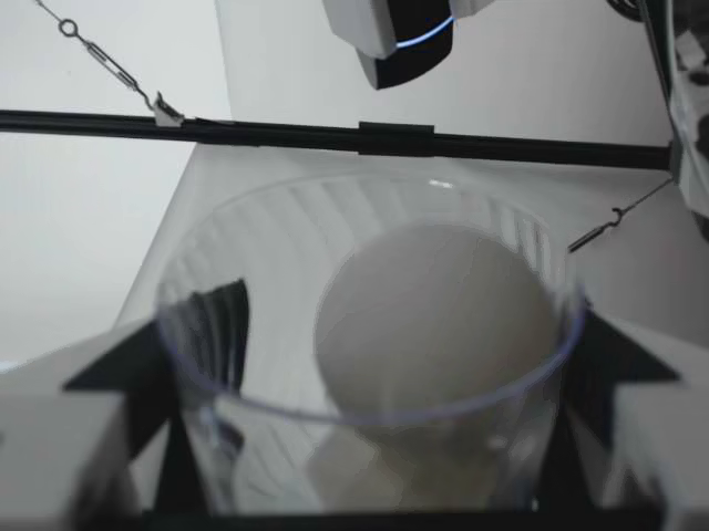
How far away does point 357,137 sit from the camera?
2.539 feet

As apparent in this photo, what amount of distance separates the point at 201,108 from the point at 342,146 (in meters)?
0.170

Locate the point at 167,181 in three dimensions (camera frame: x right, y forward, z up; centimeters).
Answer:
(-26.0, 88.1, 9.9)

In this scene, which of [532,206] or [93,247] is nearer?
[532,206]

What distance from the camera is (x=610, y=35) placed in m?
0.742

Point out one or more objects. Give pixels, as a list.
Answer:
- ball [437, 321]
- glass [221, 365]

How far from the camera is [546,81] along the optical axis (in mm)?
768

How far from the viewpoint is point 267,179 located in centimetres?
75.2

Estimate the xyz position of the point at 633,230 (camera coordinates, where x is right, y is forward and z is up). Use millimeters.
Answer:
(263, 726, 32)

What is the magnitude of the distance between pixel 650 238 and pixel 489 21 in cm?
27.9

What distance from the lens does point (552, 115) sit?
78.8 cm

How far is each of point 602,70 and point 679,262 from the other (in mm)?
225

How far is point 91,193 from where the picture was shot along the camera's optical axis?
0.903 m

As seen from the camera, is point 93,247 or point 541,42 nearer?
point 541,42

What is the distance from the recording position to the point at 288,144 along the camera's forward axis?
2.551 ft

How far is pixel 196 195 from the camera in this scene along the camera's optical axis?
73.7cm

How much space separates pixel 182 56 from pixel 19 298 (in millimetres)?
485
